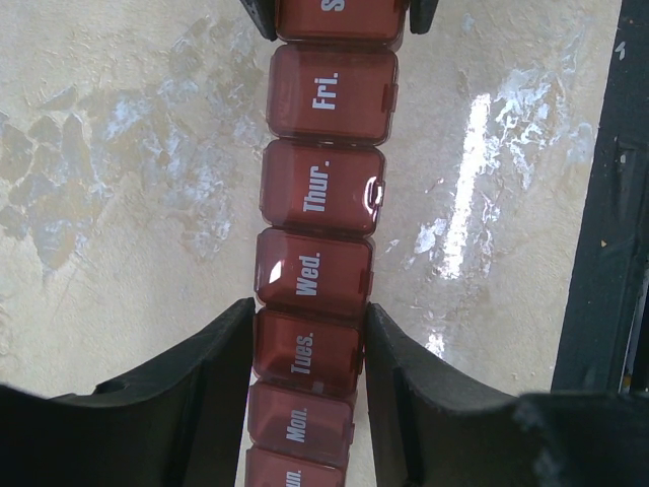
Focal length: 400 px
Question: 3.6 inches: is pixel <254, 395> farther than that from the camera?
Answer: Yes.

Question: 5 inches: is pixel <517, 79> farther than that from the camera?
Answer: Yes.

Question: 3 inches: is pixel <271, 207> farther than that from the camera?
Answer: Yes.

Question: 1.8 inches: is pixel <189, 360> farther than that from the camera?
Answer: Yes.

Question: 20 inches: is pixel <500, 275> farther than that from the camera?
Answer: No.

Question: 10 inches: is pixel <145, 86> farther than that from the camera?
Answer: No.

